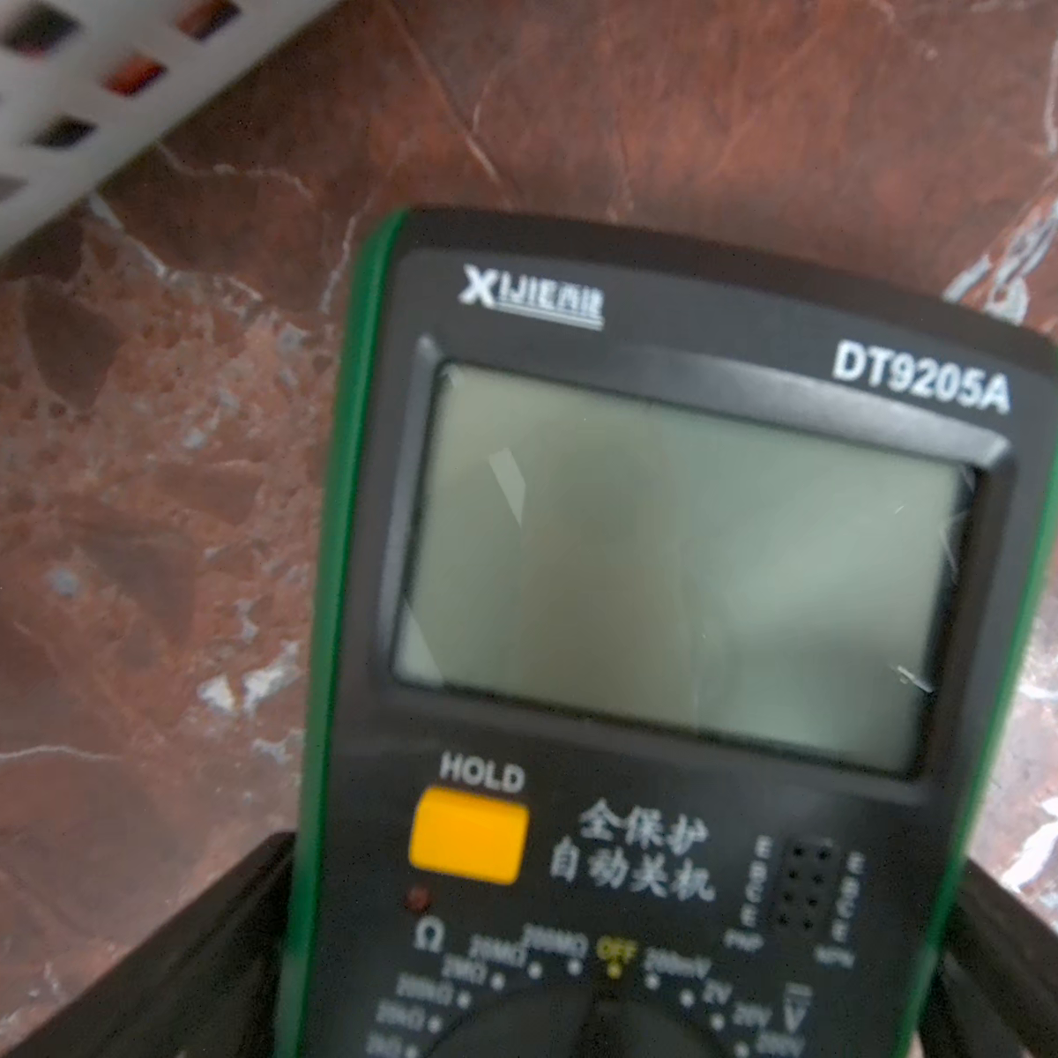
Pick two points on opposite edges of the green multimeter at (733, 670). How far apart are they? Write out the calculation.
Real span ≈ 8.2 cm
Edge pixels: (316, 628), (1010, 698)
Span in the image = √((1010 - 316)² + (698 - 628)²) = 698 px
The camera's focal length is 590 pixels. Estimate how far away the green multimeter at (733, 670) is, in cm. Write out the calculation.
Depth = focal length · real span / span in the image = 590 · 8.2 / 698 = 6.9 cm
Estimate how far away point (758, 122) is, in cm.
8.6
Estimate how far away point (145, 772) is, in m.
0.104
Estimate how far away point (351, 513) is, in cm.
6.8
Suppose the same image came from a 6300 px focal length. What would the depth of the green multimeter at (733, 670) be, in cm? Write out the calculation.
Depth = focal length · real span / span in the image = 6300 · 8.2 / 698 = 74.0 cm
